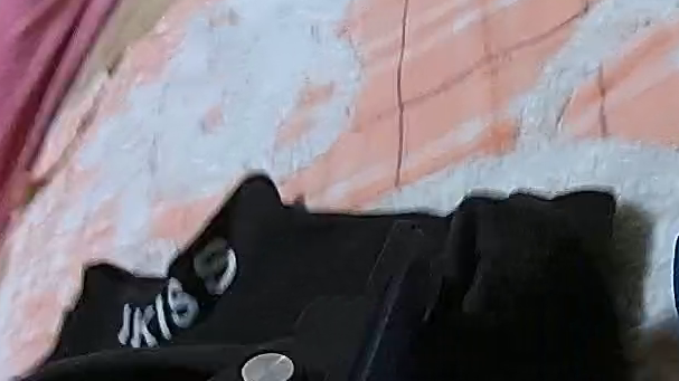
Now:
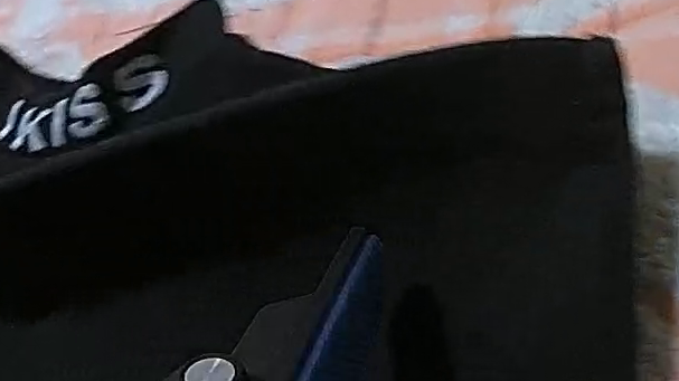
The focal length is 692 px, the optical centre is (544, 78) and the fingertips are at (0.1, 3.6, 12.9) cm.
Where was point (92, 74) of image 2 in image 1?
[175, 268]
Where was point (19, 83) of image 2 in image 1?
[124, 289]
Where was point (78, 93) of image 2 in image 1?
[169, 288]
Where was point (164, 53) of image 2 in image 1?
[230, 234]
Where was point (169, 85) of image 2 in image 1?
[239, 263]
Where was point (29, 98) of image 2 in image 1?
[134, 301]
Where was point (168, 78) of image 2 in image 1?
[237, 257]
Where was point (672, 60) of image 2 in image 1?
[658, 109]
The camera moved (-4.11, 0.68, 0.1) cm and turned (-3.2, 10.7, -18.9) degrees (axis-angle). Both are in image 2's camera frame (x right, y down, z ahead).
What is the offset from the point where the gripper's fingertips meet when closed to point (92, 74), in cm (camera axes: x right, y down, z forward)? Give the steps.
Match in image 1: (175, 268)
Lens distortion: noticeable, but triangulation still works here
Without the rotation = (175, 268) rotated by (3.2, -10.7, 18.9) degrees = (-48, 82)
Shift in x = -48 − 92 = -140 px
Pixels from centre = -48 − 544 = -592 px
Depth = (focal length × move right − pixels from centre × move ahead) / shift = (692 × (-4.11) − (-592) × 0.1) / (-140) = (-2844.12 − (-59.2)) / (-140) = -2784.92 / (-140) = 19.9 cm
Right of the camera ≈ -15.4 cm
Down from the camera ≈ -0.2 cm
Offset = (right, down, depth) − fingertips = (-15.4, -0.2, 19.9) − (0.1, 3.6, 12.9) = (-15.5, -3.8, 7.0) cm
Between the fingers? no
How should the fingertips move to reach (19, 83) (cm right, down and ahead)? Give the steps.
Match in image 1: (124, 289)
Lens distortion: too large to triangulate
Estimated depth ≈ 23.0 cm
Right of the camera ≈ -22.2 cm
Down from the camera ≈ 0.2 cm
Offset = (right, down, depth) − fingertips = (-22.2, 0.2, 23.0) − (0.1, 3.6, 12.9) = (-22.3, -3.4, 10.1) cm
Between the fingers? no
